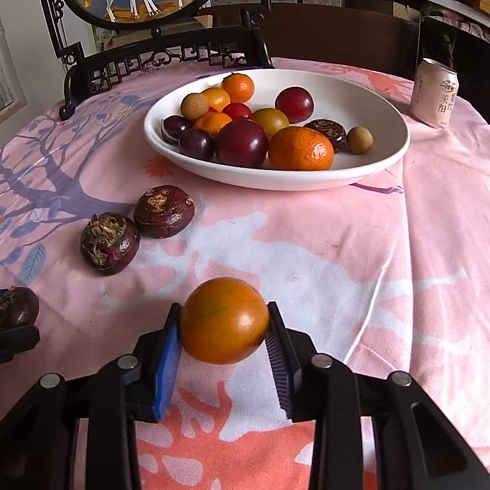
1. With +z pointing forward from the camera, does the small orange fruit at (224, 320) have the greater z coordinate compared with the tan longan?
No
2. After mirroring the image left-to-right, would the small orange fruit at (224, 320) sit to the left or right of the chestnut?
Left
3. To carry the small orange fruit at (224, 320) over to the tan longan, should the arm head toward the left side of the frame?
No
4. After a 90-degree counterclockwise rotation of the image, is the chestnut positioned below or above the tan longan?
Below
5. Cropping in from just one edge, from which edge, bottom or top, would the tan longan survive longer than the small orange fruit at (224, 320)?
Bottom
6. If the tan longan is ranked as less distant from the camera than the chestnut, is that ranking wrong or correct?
Wrong
